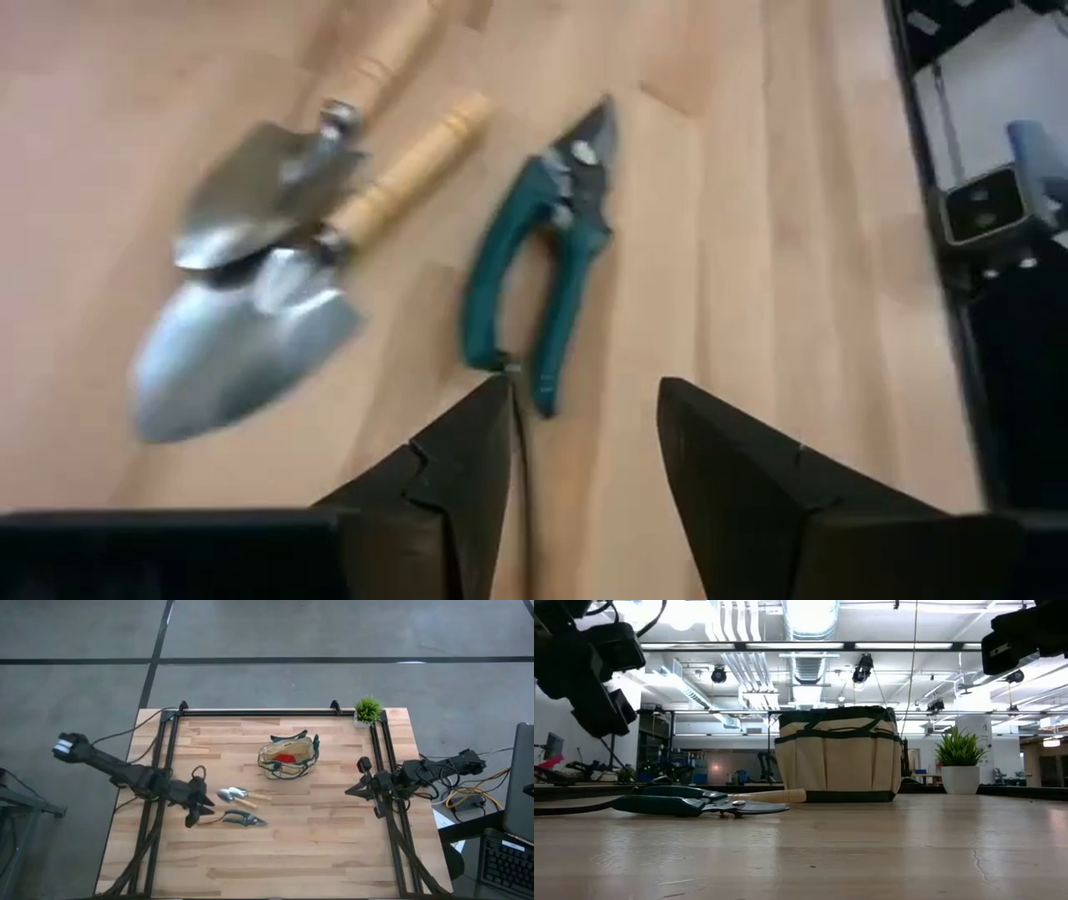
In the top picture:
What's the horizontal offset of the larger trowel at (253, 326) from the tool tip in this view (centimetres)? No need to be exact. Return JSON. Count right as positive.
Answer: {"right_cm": -10}
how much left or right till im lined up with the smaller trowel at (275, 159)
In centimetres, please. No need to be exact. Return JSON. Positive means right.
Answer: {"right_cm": -10}
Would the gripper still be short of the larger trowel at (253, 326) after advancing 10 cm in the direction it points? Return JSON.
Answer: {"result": false}
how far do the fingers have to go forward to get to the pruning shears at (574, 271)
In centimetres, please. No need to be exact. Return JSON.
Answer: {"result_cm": 11}
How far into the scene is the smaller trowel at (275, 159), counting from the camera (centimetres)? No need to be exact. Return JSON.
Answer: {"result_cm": 19}
